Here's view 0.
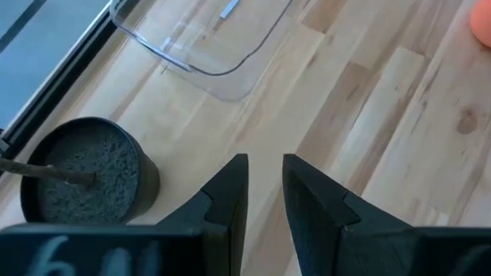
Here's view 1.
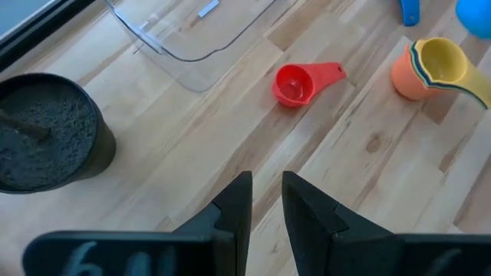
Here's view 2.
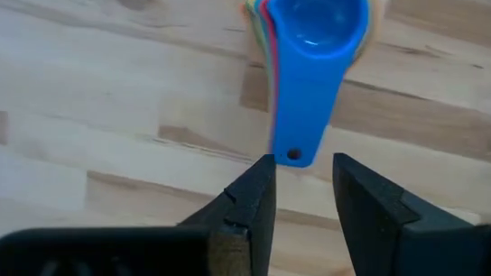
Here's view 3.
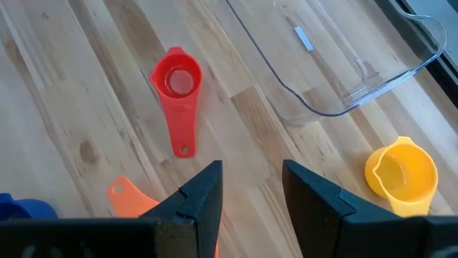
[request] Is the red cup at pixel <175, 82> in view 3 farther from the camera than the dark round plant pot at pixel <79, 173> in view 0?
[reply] yes
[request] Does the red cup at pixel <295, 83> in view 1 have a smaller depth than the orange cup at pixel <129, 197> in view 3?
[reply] no
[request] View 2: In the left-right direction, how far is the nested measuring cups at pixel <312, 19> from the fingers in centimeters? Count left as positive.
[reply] -1
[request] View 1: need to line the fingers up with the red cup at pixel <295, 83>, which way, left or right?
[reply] right
